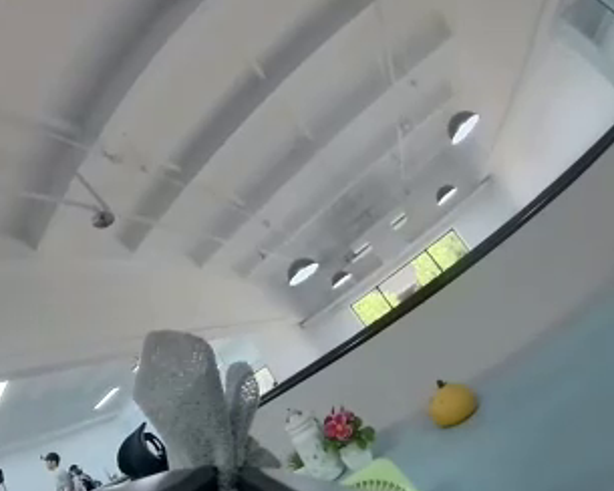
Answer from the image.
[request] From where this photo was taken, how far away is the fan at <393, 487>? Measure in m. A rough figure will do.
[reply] 0.3 metres from the camera.
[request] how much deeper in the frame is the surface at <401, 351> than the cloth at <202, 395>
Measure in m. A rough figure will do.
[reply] That's about 0.6 metres.
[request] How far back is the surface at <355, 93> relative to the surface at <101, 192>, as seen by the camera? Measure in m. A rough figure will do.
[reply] About 1.6 metres.
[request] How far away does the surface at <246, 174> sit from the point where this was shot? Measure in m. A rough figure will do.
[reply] Close to 4.3 metres.
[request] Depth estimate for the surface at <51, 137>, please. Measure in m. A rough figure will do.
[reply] Roughly 2.0 metres.
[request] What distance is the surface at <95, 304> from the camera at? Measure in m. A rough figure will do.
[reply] 2.7 metres from the camera.
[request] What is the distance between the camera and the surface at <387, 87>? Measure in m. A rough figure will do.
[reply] It's about 4.4 metres away.
